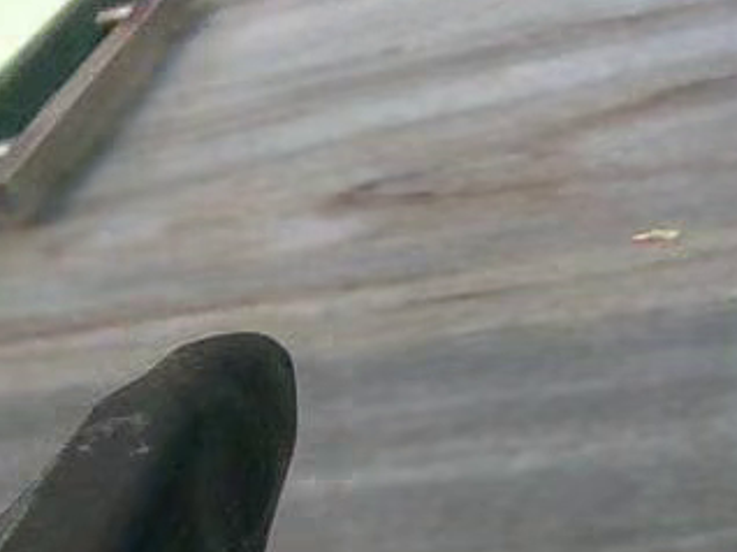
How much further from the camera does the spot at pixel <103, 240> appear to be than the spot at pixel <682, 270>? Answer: The gap is 9.6 cm.
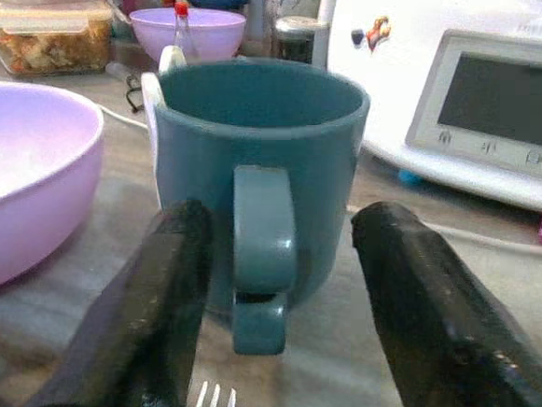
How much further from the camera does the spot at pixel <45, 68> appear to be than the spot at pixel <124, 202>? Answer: The gap is 21.2 cm.
